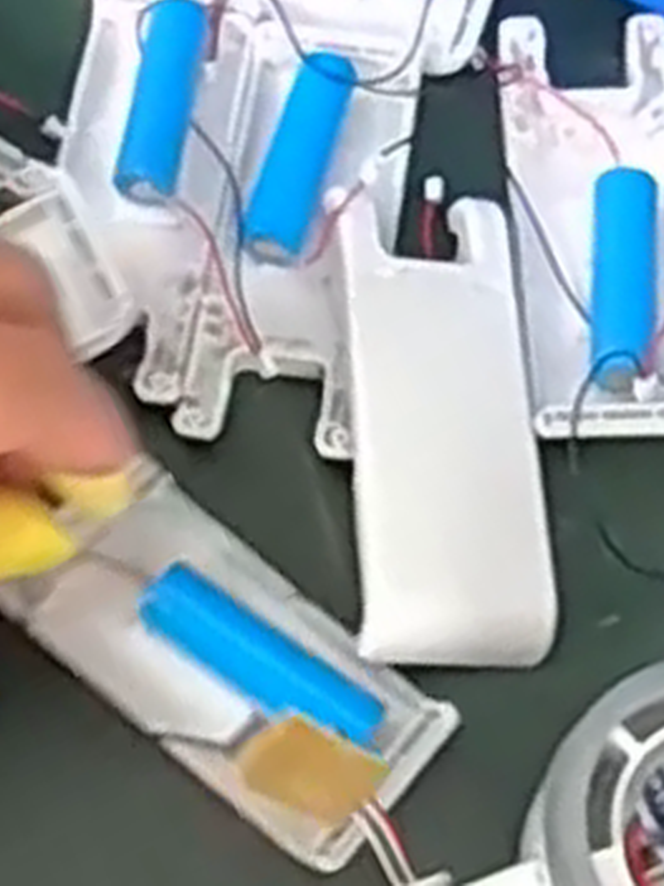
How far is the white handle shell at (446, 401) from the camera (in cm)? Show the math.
Edge pixels: (458, 199), (483, 666)
True size ≈ 9.6 cm
Apparent size = sqrt((483 - 458)^2 + (666 - 199)^2) = 468 px
Focal length ≈ 1650 px
Depth = focal length * true size / apparent size = 1650 * 9.6 / 468 = 33.8 cm
